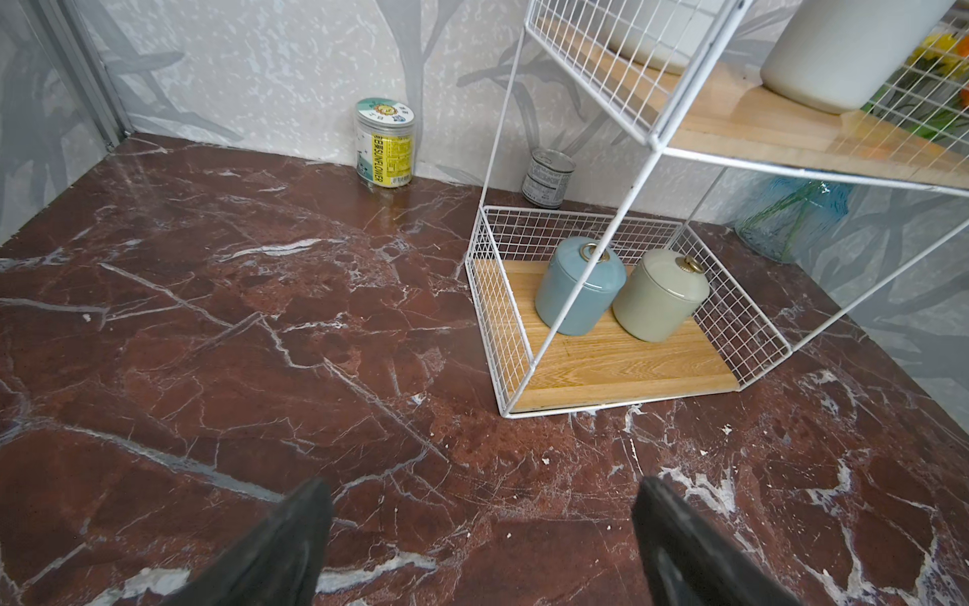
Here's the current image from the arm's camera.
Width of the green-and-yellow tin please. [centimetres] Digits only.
8
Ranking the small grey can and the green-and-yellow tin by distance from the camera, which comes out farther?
small grey can
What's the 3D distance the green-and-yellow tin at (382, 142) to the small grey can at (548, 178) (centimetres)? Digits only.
25
